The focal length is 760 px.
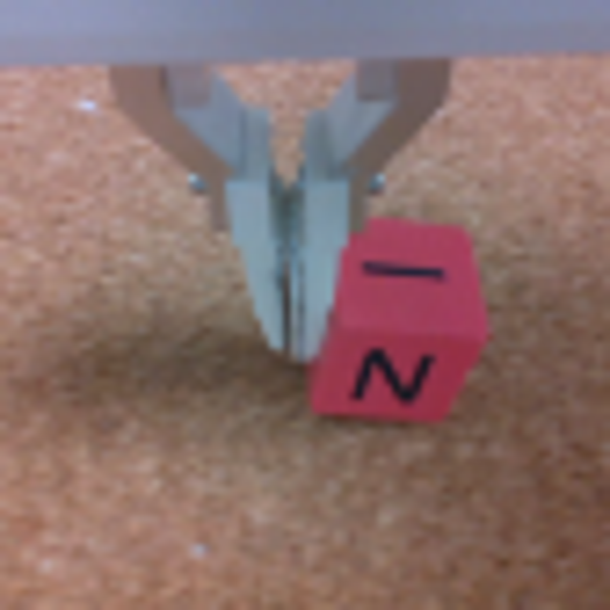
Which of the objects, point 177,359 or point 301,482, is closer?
point 301,482

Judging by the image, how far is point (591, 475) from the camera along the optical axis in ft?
0.595

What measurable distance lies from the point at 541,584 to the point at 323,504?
50 millimetres

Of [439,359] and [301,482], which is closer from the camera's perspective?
[301,482]

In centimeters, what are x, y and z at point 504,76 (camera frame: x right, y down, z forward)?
(7.0, -8.4, 28.1)

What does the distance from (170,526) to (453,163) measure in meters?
0.147

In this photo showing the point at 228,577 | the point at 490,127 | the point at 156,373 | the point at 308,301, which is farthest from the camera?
the point at 490,127

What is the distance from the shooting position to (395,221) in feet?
0.801

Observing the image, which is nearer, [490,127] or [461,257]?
[461,257]

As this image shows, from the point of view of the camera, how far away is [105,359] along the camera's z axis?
20.1cm

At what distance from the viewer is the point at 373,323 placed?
22.7 cm

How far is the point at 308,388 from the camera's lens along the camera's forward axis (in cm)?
19.5

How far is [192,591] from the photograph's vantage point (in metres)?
0.164

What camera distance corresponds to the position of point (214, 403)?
193mm

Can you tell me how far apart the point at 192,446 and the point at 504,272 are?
0.102 meters

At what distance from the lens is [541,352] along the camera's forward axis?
0.204 meters

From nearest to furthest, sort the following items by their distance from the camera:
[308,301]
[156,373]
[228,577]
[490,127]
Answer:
[228,577]
[156,373]
[308,301]
[490,127]

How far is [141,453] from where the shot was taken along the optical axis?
0.604ft

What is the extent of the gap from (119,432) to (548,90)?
0.628ft

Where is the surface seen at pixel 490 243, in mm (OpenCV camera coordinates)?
(53, -19, 228)

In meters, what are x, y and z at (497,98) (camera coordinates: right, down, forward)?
(0.066, -0.074, 0.273)

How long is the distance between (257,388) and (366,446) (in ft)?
0.104
